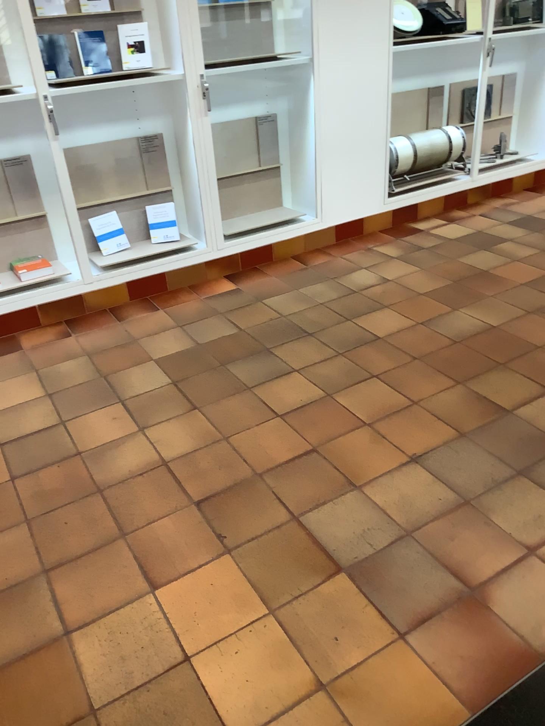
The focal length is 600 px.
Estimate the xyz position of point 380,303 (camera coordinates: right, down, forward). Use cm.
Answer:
(60, -28, 329)

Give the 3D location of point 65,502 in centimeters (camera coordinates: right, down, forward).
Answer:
(-71, 51, 208)

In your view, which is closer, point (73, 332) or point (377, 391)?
point (377, 391)

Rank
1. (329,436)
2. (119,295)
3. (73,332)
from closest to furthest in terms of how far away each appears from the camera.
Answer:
(329,436)
(73,332)
(119,295)

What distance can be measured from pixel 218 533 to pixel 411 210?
3.28m

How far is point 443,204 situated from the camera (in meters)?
4.65

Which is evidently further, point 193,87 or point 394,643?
point 193,87

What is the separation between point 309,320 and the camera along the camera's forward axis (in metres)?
3.16

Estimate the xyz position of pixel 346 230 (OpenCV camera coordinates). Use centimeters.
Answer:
(53, -88, 423)

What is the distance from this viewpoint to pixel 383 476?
2.09m

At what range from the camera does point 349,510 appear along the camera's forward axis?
1.96 meters

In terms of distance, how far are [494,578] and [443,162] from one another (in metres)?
3.66

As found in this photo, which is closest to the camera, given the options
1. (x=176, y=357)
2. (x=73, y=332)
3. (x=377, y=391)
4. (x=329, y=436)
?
(x=329, y=436)

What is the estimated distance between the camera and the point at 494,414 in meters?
2.35

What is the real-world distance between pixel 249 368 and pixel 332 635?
140 centimetres

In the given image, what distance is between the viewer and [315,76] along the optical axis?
141 inches

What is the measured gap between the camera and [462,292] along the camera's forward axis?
3.34 metres

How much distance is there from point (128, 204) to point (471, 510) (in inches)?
105

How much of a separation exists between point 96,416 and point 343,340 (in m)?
1.21

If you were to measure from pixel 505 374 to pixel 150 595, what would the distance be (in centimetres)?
171

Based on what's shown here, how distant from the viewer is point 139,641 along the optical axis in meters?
1.60

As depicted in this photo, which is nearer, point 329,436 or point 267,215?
point 329,436

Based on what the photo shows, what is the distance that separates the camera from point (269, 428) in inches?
93.3
